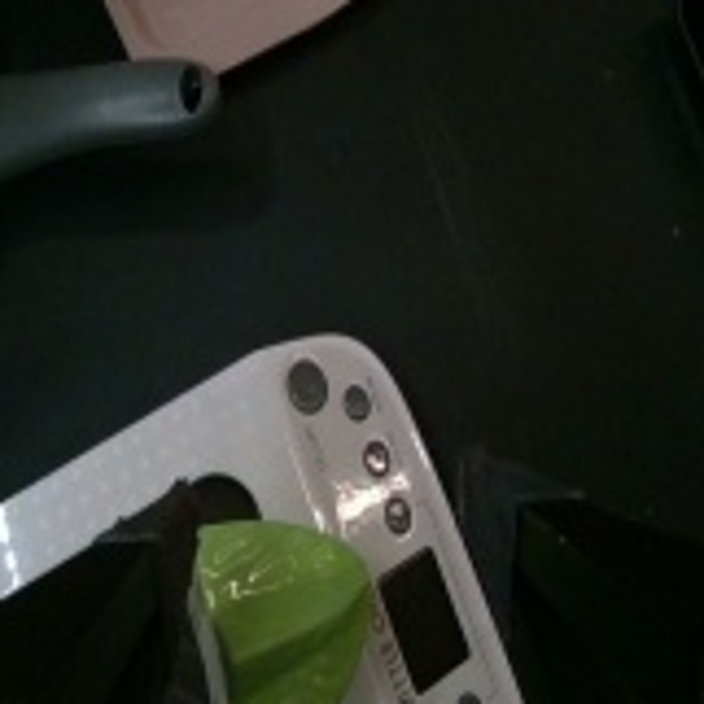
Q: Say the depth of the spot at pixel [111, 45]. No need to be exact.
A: 265 mm.
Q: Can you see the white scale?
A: Yes.
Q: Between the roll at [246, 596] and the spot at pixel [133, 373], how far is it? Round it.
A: No roll in this image.
